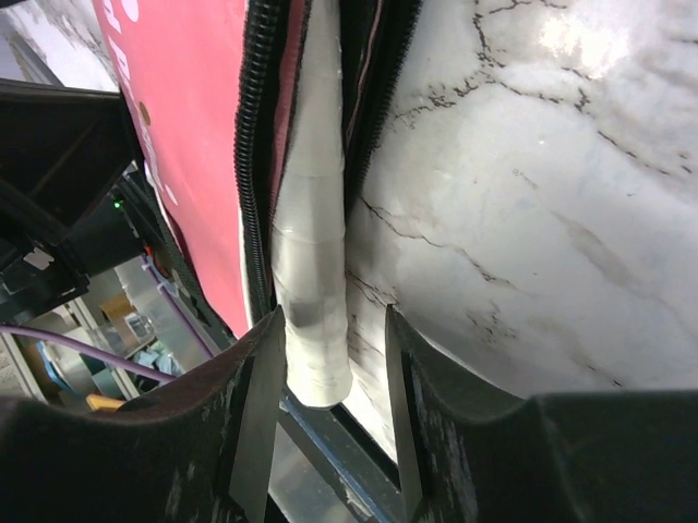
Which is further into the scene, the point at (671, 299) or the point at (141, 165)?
point at (141, 165)

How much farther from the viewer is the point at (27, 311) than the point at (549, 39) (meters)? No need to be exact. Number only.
0.26

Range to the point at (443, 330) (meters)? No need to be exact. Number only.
0.14

